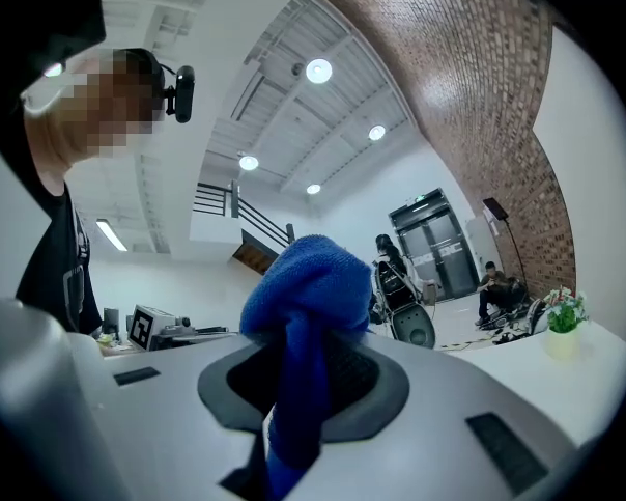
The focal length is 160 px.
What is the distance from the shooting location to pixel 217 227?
2952 mm

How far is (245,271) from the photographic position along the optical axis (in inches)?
173.89

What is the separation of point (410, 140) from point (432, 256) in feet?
13.441

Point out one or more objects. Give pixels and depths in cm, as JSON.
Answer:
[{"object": "bright blue terry cloth", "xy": [308, 299], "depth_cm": 9.6}]

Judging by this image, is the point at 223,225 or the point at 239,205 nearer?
the point at 223,225

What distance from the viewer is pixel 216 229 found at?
9.588 ft

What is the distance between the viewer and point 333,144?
510.2 centimetres

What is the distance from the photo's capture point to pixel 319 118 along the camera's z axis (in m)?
4.066

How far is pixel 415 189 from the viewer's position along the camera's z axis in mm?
4467

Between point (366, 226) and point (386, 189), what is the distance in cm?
154.0

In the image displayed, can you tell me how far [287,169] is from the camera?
5829 mm

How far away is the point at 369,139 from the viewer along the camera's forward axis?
16.621 feet

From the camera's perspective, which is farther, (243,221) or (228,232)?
(243,221)

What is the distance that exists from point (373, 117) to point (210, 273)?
696.5 centimetres

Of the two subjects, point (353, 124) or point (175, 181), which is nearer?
point (175, 181)

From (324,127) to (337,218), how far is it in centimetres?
354.9

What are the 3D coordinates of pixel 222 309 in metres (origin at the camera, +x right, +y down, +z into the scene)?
(-2.343, 1.537, 3.568)

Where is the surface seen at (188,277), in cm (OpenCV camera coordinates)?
(-312.5, 67.6, 326.1)
